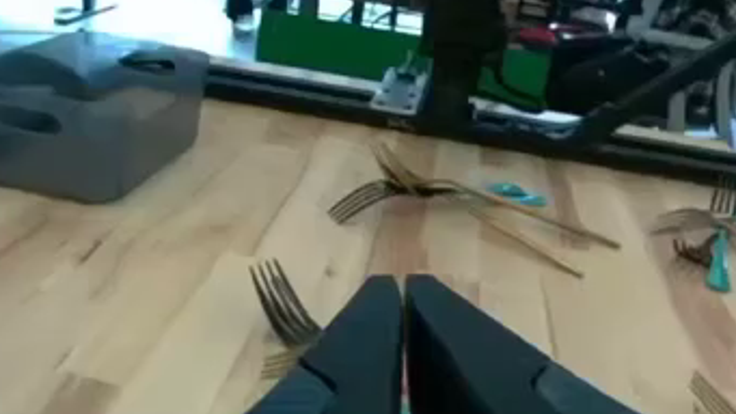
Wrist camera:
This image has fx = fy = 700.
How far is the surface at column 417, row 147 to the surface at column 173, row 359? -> approx 41.0 centimetres
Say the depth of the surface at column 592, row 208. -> The surface at column 592, row 208 sits about 63.8 centimetres away.
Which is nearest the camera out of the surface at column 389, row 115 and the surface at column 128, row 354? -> The surface at column 128, row 354 is closest.
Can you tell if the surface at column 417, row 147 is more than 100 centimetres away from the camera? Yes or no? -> no
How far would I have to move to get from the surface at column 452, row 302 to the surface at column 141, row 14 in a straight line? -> My estimate is 408.0 centimetres.
